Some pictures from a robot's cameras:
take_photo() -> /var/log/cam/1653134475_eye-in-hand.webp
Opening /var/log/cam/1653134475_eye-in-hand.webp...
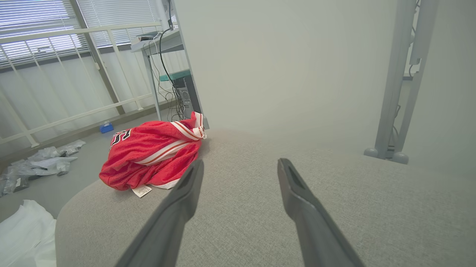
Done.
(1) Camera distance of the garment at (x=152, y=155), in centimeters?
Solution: 35.1
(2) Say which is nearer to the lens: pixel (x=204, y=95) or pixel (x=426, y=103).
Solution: pixel (x=426, y=103)
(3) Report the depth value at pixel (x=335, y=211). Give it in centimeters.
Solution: 23.1
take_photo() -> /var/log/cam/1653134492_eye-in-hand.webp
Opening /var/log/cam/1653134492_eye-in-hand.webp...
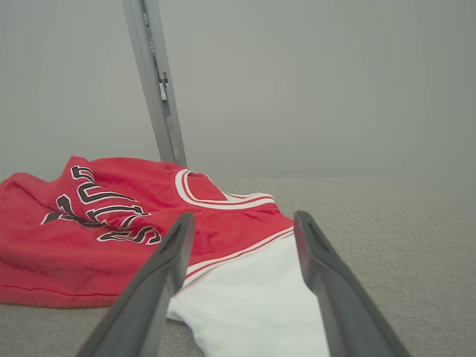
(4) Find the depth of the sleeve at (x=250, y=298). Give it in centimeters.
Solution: 18.4
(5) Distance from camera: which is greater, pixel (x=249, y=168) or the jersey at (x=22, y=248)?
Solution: pixel (x=249, y=168)
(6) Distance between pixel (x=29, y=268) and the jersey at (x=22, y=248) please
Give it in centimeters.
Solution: 2.2
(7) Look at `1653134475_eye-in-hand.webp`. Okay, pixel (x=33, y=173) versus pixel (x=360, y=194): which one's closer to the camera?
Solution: pixel (x=360, y=194)
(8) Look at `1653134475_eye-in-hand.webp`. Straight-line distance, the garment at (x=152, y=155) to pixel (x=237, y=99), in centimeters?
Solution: 62.2
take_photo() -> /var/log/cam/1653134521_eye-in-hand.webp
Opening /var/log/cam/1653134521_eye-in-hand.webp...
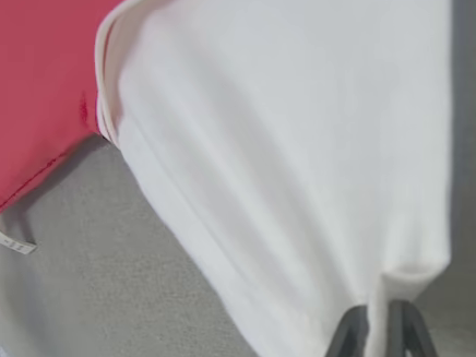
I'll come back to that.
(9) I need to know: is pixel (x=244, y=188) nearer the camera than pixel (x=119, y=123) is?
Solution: yes
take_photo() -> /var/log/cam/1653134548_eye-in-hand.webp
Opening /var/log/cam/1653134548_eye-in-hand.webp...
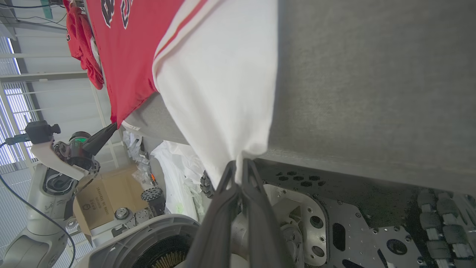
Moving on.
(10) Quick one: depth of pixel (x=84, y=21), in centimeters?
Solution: 40.2
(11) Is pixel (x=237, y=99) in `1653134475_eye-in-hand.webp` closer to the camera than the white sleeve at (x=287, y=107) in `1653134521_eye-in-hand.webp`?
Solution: no
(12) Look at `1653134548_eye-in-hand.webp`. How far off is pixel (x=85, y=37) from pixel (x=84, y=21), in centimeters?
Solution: 3.8
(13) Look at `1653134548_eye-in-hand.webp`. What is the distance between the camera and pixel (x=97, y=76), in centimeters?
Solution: 49.9
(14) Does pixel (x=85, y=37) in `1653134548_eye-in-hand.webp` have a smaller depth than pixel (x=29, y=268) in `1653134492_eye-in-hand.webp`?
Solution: no
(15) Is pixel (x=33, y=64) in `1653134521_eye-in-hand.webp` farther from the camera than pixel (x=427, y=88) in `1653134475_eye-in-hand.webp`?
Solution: no
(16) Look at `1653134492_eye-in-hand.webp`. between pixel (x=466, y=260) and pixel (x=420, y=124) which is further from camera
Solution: pixel (x=420, y=124)
